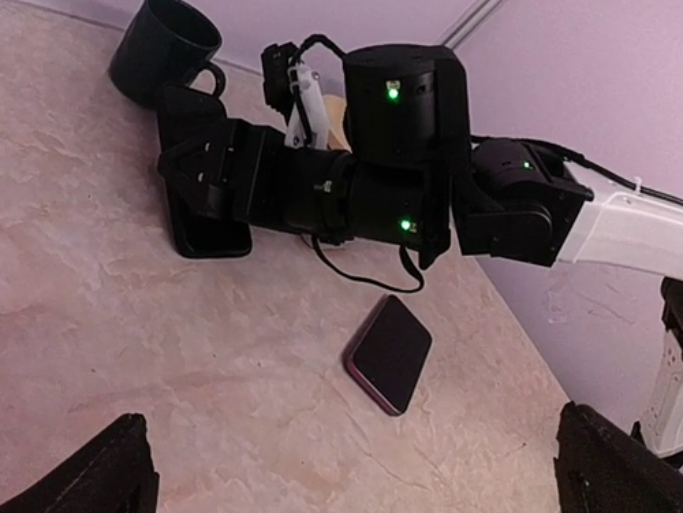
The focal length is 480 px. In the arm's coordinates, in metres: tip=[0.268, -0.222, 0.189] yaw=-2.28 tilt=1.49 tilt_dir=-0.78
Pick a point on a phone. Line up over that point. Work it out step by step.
Phone: at (384, 359)
Going straight down, the gripper lands: below the picture
Gap right in the picture ≈ 0.189 m
Gap up in the picture ≈ 0.230 m
Picture right, in the arm's axes = (cos(yaw), sin(yaw)) = (cos(-2.28), sin(-2.28)) = (-0.651, -0.759)
Picture up, in the arm's axes = (-sin(yaw), cos(yaw)) = (0.759, -0.651)
Move = gap right × picture right + gap up × picture up = 0.189 × (-0.651, -0.759) + 0.230 × (0.759, -0.651) = (0.052, -0.293) m
Target = tip + move = (0.268, -0.222) + (0.052, -0.293) = (0.320, -0.515) m
Distance to move = √(0.052² + (-0.293)²) = 0.298 m
Lined up before moving (within 0.02 m)? 0.298 ≥ 0.02, so no
